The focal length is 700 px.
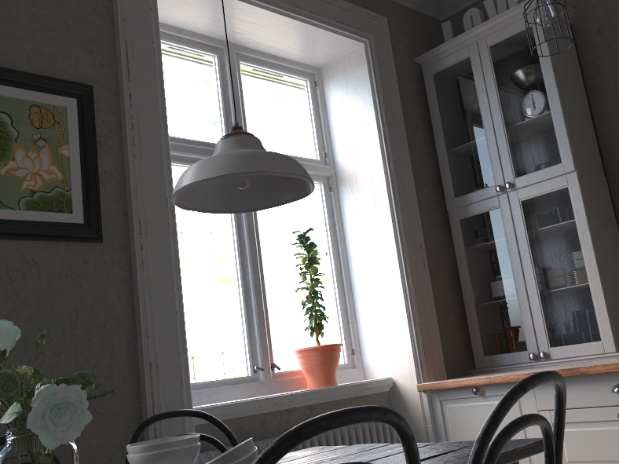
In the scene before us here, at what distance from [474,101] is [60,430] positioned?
128 inches

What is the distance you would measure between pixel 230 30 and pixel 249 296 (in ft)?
4.53

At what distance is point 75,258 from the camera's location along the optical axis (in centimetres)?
249

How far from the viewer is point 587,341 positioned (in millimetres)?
3371

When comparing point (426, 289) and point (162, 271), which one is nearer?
point (162, 271)

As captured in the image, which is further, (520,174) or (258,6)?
(520,174)

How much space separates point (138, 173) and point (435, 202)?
1.94 m

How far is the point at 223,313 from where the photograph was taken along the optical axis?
7.71 metres

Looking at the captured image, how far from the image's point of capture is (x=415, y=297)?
3668 mm

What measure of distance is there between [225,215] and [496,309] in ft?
15.6

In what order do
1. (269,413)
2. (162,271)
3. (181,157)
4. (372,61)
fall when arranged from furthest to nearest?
(372,61) > (181,157) > (269,413) > (162,271)

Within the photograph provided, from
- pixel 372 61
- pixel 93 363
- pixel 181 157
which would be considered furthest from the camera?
pixel 372 61

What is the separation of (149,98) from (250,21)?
0.97m

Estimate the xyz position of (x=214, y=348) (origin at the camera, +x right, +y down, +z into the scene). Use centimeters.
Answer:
(-102, 125, 752)

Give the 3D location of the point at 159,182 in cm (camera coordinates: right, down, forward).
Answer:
(-59, -20, 276)

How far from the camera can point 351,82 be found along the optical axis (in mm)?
4003

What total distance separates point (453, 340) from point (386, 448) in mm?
1859

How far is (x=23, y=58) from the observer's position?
2532mm

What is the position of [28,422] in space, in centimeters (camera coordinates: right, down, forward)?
(-44, 30, 111)

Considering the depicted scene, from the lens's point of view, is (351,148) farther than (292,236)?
No

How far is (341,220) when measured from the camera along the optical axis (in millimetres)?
4015

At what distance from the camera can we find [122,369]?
2509 mm

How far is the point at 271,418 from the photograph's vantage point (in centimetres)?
316
